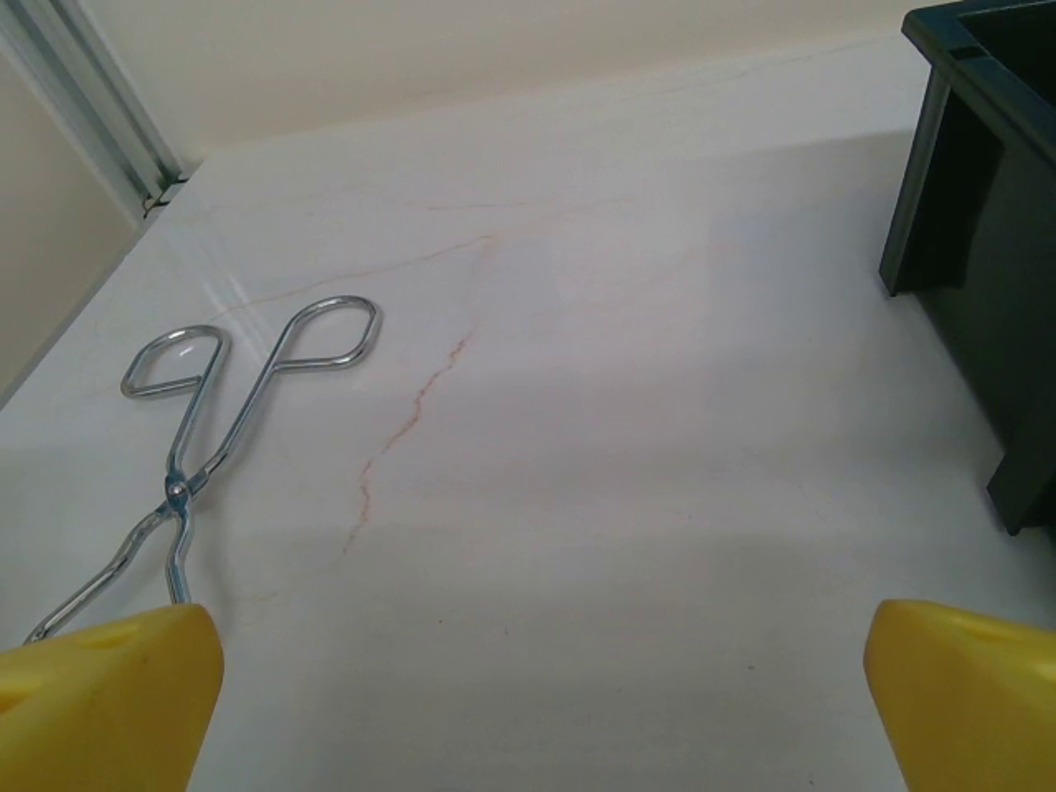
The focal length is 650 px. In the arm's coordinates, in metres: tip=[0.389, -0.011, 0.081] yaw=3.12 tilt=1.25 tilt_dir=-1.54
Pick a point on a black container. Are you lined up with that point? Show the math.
Black container: pixel (992, 249)
Going straight down, the gripper lands at: (591, 775)
Error right in the image ≈ 0.119 m
Error up in the image ≈ 0.106 m
Image right, in the arm's axes = (cos(yaw), sin(yaw)) = (cos(3.12), sin(3.12)) = (-1.000, 0.022)
Image up, in the arm's axes = (-sin(yaw), cos(yaw)) = (-0.022, -1.000)
Move = error right · image right + error up · image up = 0.119 · (-1.000, 0.022) + 0.106 · (-0.022, -1.000) = (-0.121, -0.103) m
New position = tip + move = (0.389, -0.011) + (-0.121, -0.103) = (0.268, -0.114) m
Distance to move = √((-0.121)² + (-0.103)²) = 0.159 m
Lined up (within 0.02 m)? 0.159 ≥ 0.02, so no
